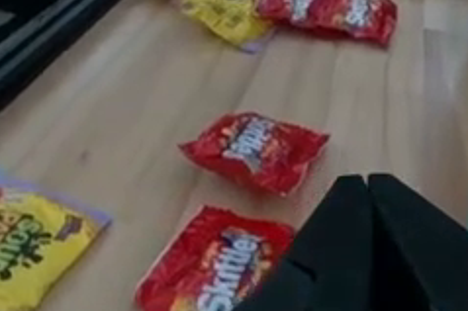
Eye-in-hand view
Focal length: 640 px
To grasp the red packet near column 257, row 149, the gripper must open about 6 cm.
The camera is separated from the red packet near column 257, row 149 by 33 cm.
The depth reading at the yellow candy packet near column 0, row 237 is 28 cm.
